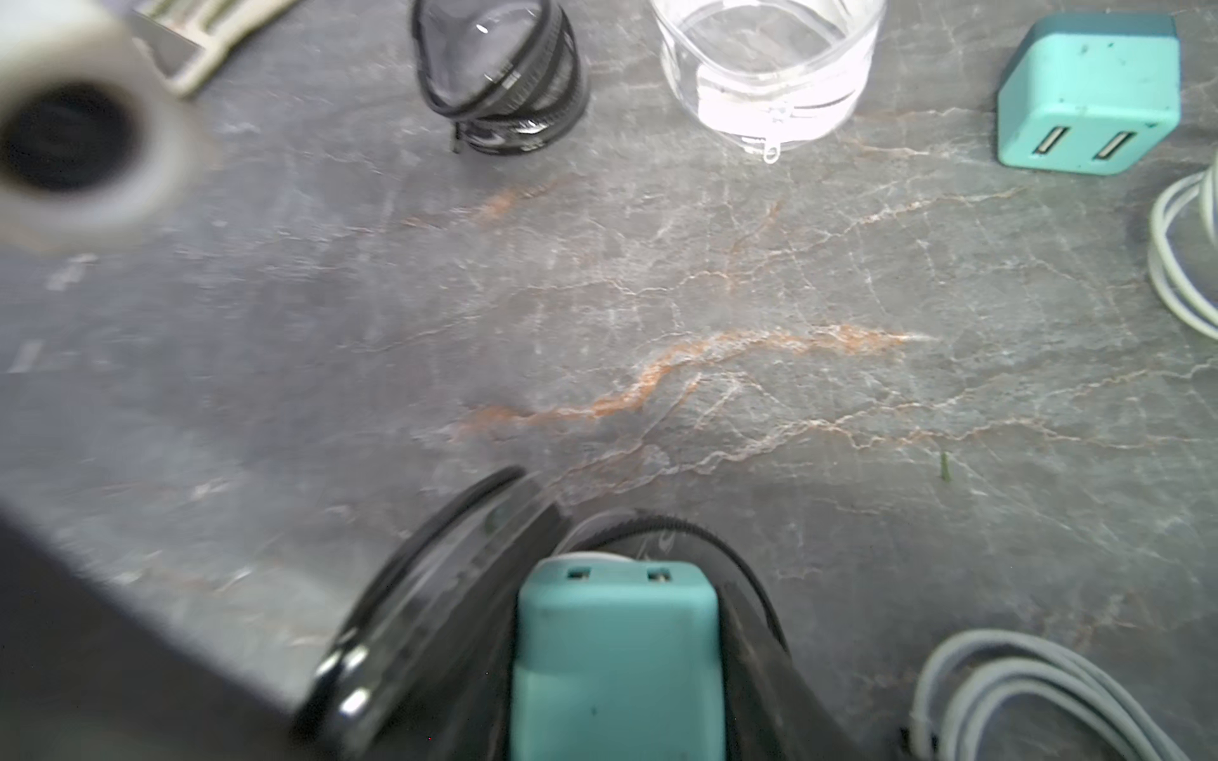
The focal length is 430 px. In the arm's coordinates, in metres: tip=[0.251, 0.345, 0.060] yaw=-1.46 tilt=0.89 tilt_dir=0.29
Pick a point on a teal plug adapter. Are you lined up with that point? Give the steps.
Teal plug adapter: at (616, 658)
Where the gripper would land, going straight down: (614, 613)
Error right in the image ≈ 0.003 m
Error up in the image ≈ -0.005 m
Image right, in the arm's axes = (cos(yaw), sin(yaw)) = (cos(-1.46), sin(-1.46)) = (0.111, -0.994)
Image up, in the arm's axes = (-sin(yaw), cos(yaw)) = (0.994, 0.111)
Move = error right * image right + error up * image up = 0.003 * (0.111, -0.994) + (-0.005) * (0.994, 0.111) = (-0.005, -0.004) m
Target = tip + move = (0.251, 0.345) + (-0.005, -0.004) = (0.246, 0.341) m
Distance to move = sqrt((-0.005)^2 + (-0.004)^2) = 0.006 m
Lined up (within 0.02 m)? 0.006 < 0.02, so yes
